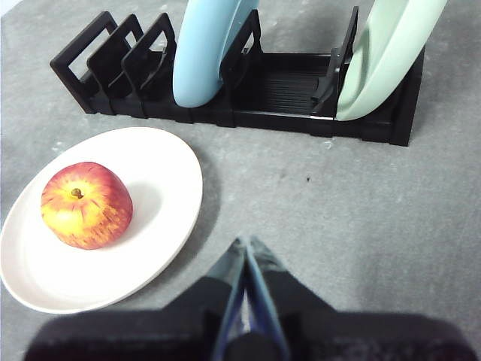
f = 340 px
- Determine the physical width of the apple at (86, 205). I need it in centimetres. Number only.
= 7.5
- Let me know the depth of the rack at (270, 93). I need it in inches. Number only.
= 15.6
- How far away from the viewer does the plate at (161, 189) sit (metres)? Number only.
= 0.345
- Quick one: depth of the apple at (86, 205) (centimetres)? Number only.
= 27.0
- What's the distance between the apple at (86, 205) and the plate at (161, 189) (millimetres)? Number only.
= 86
